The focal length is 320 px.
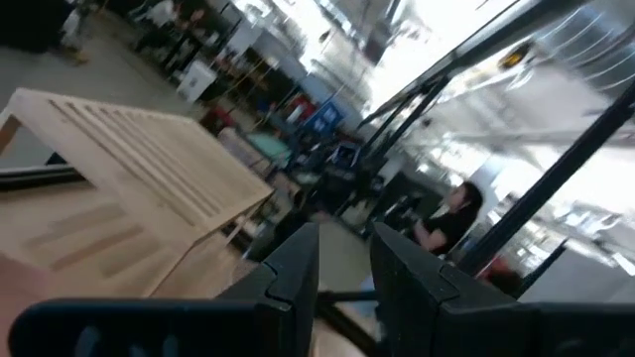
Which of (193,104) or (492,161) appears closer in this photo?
(492,161)

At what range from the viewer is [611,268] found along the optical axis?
7.345 feet

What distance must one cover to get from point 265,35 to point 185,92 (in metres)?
1.563

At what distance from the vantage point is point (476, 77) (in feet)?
13.706

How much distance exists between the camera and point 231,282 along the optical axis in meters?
0.605

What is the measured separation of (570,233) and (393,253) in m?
5.081

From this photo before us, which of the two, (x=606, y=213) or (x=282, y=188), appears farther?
(x=606, y=213)

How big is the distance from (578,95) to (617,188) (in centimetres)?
122.3

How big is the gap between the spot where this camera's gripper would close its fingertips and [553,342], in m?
0.075

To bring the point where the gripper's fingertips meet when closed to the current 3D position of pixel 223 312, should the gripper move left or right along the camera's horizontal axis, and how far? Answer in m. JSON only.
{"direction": "left", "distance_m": 0.020}

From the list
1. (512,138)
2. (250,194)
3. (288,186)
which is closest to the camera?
(250,194)

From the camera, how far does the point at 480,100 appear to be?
14.850 ft

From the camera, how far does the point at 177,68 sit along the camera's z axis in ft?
16.480

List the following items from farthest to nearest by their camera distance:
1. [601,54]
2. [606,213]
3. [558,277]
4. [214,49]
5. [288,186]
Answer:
[214,49] > [606,213] > [558,277] > [601,54] > [288,186]

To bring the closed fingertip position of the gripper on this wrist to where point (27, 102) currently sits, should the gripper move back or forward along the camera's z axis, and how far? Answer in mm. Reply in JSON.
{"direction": "forward", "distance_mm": 232}

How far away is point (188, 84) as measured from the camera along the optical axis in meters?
4.995

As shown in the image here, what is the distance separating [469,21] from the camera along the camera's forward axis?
332.3cm

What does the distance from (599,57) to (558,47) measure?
0.856 ft

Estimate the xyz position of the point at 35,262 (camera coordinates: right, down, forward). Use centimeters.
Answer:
(-34.4, 9.8, 38.4)

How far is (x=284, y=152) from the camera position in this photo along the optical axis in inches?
98.79

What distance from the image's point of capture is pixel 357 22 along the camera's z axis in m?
4.852

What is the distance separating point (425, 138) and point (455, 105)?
2.317 feet

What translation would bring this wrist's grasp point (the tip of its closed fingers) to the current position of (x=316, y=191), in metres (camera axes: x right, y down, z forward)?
(-0.018, 0.005, 0.639)

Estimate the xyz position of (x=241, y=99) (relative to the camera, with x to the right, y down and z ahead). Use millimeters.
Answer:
(-1242, -1302, 5111)

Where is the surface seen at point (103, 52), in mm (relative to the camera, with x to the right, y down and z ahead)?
(-2915, -1747, 4289)

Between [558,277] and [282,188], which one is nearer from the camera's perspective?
[282,188]

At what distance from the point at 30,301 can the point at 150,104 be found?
13.557 ft
